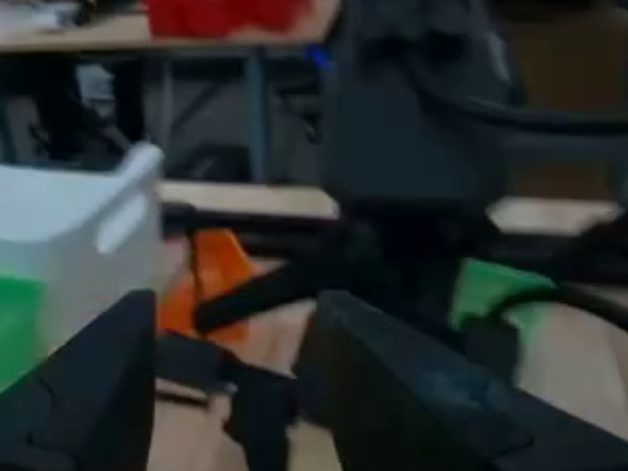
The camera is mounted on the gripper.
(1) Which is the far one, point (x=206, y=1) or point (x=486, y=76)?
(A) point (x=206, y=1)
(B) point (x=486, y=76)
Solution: (A) point (x=206, y=1)
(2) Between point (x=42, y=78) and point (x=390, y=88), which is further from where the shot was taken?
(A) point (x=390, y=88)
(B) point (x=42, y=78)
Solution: (B) point (x=42, y=78)
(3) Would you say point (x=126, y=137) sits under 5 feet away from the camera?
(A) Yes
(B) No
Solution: (B) No
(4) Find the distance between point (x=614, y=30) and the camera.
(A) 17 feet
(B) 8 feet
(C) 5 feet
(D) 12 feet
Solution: (B) 8 feet
